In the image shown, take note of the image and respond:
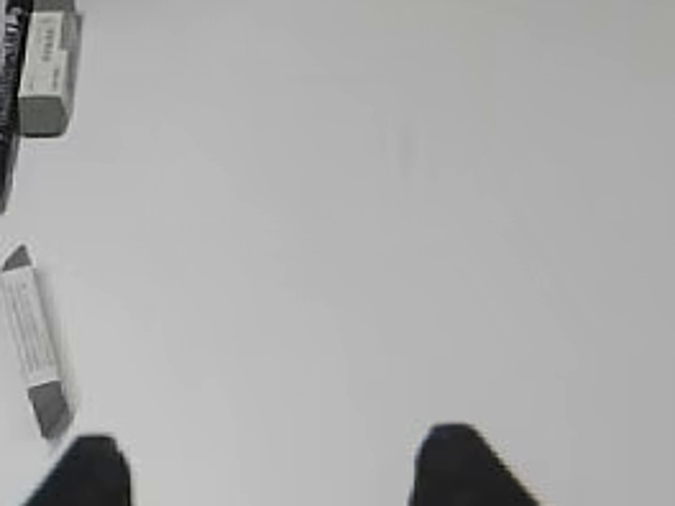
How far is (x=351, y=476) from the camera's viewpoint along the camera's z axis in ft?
1.157

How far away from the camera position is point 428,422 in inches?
14.32

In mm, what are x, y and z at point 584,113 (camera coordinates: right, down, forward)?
(85, -48, 436)

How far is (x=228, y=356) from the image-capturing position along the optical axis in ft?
1.233

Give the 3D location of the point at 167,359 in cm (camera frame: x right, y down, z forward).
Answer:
(-5.1, 3.2, 37.5)

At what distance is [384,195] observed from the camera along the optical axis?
0.414m

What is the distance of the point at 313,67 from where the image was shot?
448 mm

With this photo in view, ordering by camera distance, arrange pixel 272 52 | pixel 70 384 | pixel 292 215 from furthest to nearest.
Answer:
pixel 272 52 → pixel 292 215 → pixel 70 384

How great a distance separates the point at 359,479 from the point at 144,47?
7.38 inches

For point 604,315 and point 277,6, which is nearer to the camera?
point 604,315

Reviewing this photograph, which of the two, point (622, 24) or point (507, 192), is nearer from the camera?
point (507, 192)

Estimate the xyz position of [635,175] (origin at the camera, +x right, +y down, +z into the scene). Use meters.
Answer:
(0.098, -0.026, 0.420)

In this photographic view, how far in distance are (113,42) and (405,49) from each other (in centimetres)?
10.6

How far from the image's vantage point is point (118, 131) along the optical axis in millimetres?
429

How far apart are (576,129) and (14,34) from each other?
201 millimetres

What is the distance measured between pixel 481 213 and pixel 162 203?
0.343ft

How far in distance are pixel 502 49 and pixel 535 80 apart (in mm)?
18

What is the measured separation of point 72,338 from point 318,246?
83 millimetres

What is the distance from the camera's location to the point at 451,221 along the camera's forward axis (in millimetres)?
407

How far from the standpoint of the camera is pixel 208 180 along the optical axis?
1.368ft

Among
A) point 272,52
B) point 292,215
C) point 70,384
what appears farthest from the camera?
point 272,52

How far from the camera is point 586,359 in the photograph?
377 millimetres

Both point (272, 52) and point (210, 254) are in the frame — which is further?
point (272, 52)
